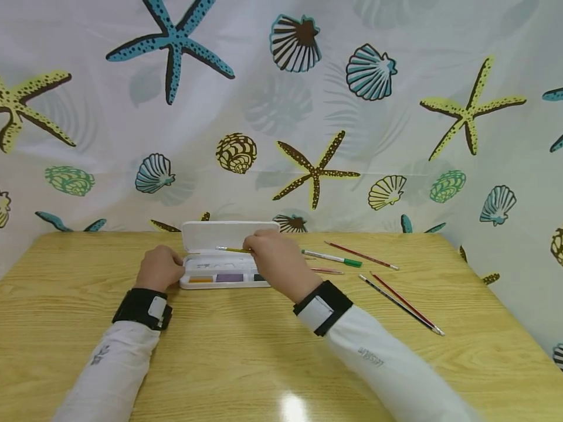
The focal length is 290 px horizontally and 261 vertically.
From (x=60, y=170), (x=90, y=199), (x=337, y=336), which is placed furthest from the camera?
(x=90, y=199)

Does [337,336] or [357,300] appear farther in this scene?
[357,300]

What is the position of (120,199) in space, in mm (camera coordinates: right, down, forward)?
(-351, -27, 644)

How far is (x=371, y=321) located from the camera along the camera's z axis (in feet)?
1.254

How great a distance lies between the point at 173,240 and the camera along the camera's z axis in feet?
2.344

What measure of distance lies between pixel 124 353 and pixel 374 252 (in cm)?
54.9

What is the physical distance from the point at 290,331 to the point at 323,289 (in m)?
0.168

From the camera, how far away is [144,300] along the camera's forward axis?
0.426 meters

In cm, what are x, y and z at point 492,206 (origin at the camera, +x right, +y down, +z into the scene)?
(44.4, -1.0, 61.6)

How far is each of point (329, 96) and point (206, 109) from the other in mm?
226

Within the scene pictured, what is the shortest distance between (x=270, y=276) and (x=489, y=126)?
1.853 ft

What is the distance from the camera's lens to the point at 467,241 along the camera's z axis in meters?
0.699

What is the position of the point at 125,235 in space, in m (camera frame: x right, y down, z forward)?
(-0.366, 0.064, 0.694)

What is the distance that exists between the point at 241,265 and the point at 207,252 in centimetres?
8.2

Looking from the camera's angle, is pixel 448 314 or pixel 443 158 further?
pixel 443 158

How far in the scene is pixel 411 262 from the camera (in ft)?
2.279

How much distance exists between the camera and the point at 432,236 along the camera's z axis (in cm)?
78.9

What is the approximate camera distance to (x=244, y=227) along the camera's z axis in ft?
2.003

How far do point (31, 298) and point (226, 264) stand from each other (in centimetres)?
35.1

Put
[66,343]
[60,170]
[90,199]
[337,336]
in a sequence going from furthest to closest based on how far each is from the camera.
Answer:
[90,199] → [60,170] → [66,343] → [337,336]

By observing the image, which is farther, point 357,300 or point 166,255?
point 357,300

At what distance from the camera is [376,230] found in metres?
0.778

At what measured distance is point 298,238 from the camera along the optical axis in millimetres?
737
